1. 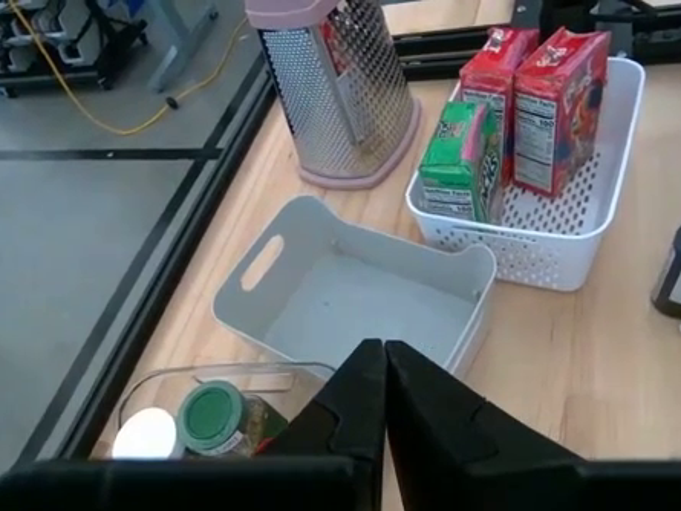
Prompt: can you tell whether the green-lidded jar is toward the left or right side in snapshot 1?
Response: left

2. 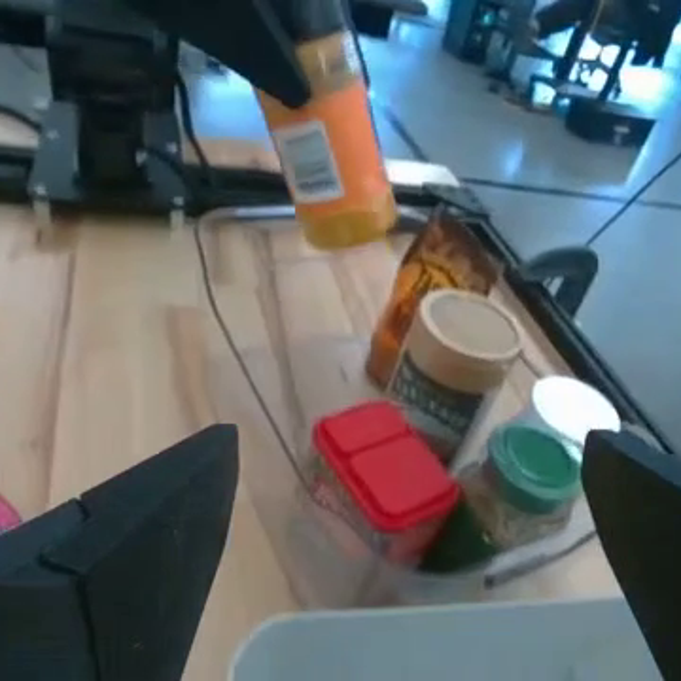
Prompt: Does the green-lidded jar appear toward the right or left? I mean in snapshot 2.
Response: right

